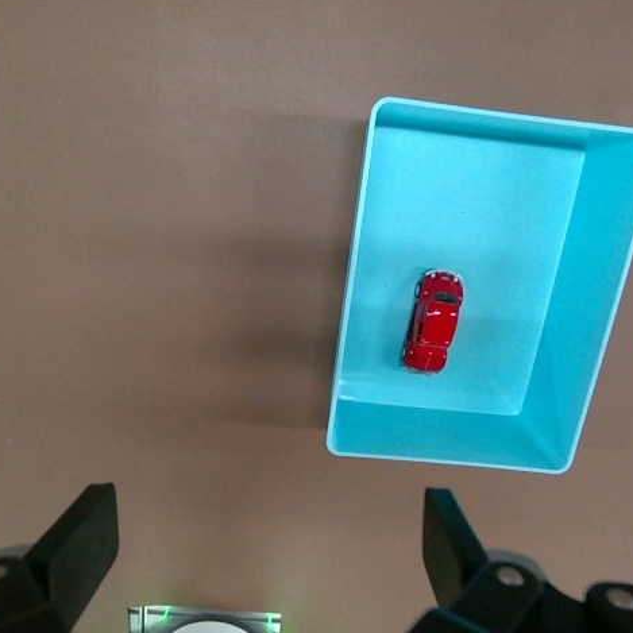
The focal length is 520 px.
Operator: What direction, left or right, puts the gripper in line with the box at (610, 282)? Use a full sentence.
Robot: From the hand's current position, the box at (610, 282) is to the right.
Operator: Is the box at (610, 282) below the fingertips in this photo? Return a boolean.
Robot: False.
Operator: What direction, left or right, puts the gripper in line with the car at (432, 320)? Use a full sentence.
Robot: From the hand's current position, the car at (432, 320) is to the right.
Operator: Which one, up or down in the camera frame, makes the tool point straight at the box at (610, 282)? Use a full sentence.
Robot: For the fingers to point right at the box at (610, 282), the wrist-cam view says move up.
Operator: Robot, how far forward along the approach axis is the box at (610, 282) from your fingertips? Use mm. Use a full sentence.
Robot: For the fingertips to be even with the box at (610, 282), the arm must advance 300 millimetres.
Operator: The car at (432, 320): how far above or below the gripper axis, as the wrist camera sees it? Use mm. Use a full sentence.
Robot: The end-effector-frame vertical offset from the gripper line to the car at (432, 320) comes out to 9 millimetres up.
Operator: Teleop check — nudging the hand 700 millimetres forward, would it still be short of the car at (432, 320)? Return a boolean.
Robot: False
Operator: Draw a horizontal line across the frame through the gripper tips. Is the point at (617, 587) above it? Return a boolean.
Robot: False.
